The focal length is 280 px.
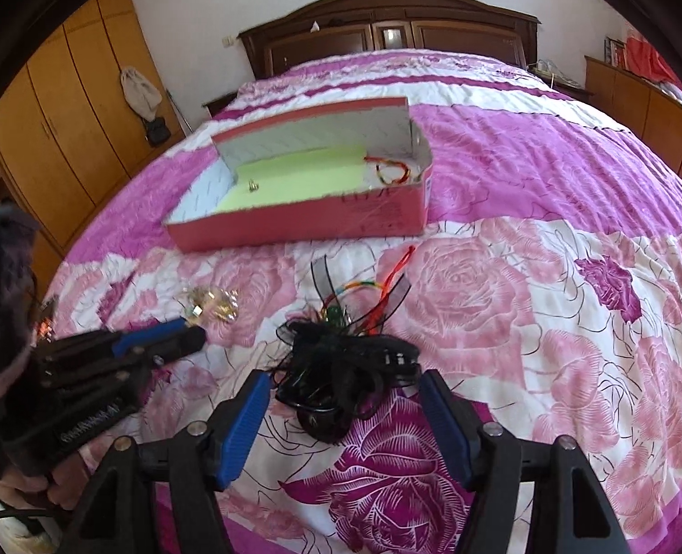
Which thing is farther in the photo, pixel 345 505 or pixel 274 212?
pixel 274 212

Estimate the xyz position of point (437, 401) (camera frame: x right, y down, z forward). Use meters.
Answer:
(0.034, 0.043, 0.086)

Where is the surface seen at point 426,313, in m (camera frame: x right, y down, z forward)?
(0.055, 0.023, 0.171)

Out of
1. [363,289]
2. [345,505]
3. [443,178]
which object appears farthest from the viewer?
[443,178]

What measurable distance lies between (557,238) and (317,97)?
26.41 inches

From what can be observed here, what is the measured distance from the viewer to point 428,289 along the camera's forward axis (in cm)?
18.6

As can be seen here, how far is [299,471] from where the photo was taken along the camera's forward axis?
0.385 feet

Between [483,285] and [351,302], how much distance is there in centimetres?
9.3

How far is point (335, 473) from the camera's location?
0.371ft

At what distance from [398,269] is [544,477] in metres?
0.162

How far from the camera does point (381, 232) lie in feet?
0.752

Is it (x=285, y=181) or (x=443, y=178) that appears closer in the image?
(x=443, y=178)

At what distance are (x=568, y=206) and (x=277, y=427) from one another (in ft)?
1.123

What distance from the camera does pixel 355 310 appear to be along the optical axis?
0.614 feet

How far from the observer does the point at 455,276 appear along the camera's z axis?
0.621 ft

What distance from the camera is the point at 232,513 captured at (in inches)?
4.34

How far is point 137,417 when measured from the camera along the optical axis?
0.504 ft

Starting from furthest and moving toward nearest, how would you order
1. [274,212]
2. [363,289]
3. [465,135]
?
[465,135]
[274,212]
[363,289]

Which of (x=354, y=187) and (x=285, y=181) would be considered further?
(x=285, y=181)

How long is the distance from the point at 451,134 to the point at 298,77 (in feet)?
4.049

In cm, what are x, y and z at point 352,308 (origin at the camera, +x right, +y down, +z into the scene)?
(0.8, 2.2, 18.9)

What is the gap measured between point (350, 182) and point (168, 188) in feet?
1.235

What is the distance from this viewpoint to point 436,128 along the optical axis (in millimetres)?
353
